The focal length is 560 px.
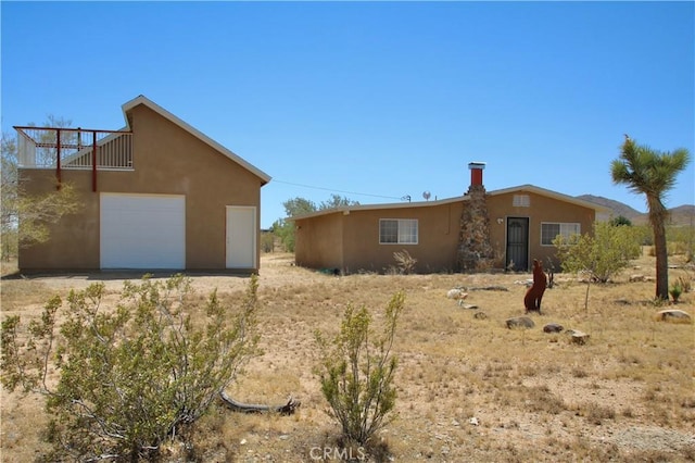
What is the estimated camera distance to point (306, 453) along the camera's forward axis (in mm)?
4379

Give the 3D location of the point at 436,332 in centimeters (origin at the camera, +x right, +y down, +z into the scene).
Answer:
(145, 164, 918)

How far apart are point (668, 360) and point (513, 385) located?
8.06 ft

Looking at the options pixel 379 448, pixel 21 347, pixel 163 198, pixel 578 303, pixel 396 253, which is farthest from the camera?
pixel 396 253

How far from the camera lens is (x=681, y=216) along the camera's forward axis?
5994cm

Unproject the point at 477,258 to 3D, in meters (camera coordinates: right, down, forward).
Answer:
(5.01, 1.03, 21.66)

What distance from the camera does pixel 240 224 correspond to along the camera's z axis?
18.6m

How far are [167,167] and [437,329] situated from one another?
38.1 feet

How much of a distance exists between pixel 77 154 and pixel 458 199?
13.6 meters

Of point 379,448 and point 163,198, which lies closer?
point 379,448

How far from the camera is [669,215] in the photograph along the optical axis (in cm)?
1289

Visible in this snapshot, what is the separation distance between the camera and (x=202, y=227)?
1802cm

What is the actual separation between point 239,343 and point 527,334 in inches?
225

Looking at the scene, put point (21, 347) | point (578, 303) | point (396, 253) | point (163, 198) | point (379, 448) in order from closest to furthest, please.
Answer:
point (379, 448) < point (21, 347) < point (578, 303) < point (163, 198) < point (396, 253)

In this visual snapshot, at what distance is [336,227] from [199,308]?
37.2ft

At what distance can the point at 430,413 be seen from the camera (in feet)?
17.3

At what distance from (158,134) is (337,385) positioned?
49.4 feet

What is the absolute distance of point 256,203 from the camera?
18.5 metres

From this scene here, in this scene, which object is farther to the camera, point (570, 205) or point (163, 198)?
point (570, 205)

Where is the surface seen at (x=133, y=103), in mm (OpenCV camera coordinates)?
(-6551, -3897, 17141)

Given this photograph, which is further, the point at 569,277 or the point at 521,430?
the point at 569,277

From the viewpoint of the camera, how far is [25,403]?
5.36 m

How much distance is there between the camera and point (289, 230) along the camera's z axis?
37.1 m
